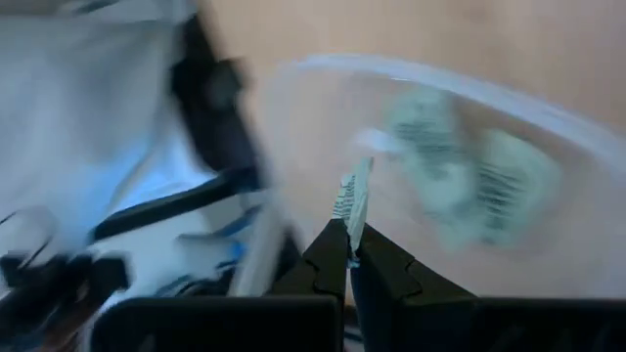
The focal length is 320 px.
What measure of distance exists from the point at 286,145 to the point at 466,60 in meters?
0.14

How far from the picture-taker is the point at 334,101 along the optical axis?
0.626 ft

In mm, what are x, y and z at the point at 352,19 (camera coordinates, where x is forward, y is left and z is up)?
(162, -20, 81)

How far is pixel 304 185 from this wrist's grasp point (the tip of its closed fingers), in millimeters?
136

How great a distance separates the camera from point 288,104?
222mm

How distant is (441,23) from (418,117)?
0.04 m

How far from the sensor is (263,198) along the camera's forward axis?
277 millimetres

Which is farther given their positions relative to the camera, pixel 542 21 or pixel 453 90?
pixel 453 90

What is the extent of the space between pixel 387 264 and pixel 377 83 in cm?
11.7

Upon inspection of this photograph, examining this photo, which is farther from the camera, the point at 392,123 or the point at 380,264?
the point at 392,123

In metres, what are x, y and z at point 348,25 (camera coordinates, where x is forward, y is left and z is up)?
(0.165, -0.018, 0.079)

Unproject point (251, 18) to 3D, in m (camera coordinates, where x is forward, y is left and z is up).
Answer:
(0.216, 0.043, 0.109)

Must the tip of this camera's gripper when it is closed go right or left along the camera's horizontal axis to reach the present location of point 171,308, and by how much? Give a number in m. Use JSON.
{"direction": "left", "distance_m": 0.026}

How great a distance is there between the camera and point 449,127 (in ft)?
0.48

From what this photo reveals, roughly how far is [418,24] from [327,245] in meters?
0.11

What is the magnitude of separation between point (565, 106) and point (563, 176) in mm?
27

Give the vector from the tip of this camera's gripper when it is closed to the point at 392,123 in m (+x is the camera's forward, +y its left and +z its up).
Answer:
(0.058, -0.031, 0.047)

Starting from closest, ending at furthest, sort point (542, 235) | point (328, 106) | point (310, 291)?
point (310, 291), point (542, 235), point (328, 106)

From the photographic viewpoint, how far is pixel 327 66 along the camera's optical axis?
0.18m

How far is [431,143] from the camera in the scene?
0.15 meters

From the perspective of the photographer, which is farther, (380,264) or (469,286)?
(469,286)

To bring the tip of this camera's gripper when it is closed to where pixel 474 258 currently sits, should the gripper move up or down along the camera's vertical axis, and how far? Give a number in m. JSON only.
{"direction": "down", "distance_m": 0.023}

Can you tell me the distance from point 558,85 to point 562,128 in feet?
0.05

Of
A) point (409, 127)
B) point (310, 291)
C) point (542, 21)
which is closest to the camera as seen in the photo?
point (310, 291)

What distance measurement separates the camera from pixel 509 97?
0.409ft

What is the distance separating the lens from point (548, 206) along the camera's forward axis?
0.423 feet

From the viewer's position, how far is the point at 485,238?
0.15m
